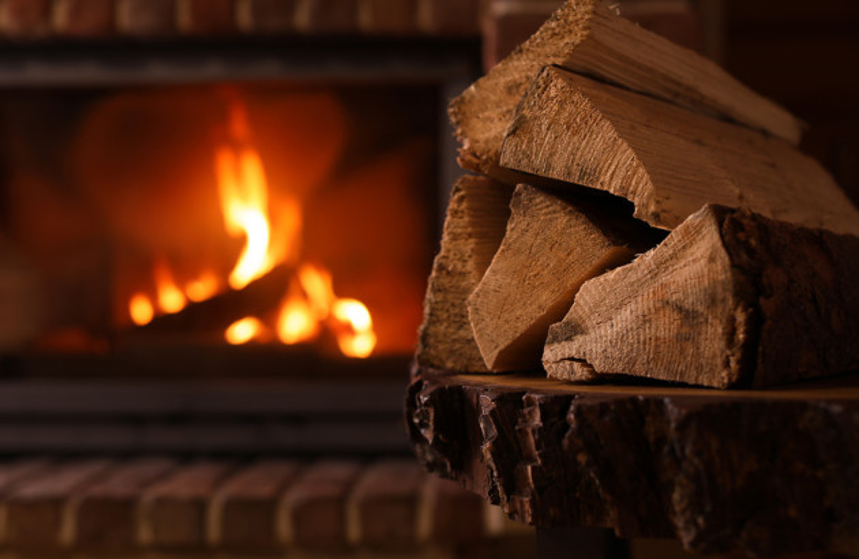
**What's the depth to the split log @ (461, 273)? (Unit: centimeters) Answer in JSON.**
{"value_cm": 72.3}

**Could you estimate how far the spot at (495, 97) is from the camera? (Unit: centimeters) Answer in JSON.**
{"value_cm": 72.6}

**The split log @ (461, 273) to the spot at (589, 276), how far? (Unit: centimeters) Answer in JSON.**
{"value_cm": 8.9}

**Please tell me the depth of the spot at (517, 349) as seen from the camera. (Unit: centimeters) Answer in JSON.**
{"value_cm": 69.0}

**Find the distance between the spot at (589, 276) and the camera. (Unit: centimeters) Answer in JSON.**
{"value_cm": 66.6}

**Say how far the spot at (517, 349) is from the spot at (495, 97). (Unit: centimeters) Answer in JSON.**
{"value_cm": 15.2}

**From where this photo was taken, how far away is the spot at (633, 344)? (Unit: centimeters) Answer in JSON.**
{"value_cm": 63.6}

